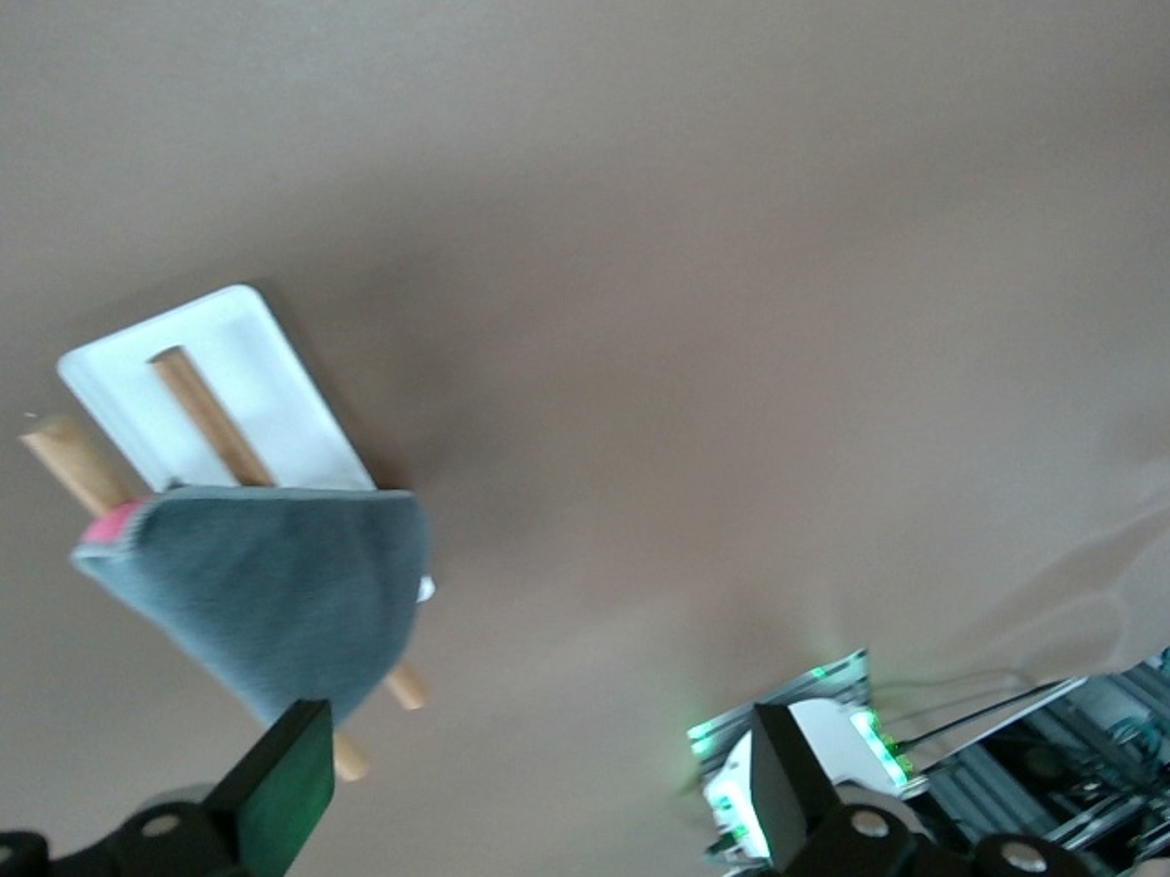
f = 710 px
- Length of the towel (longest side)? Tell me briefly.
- 5.8 inches or so.
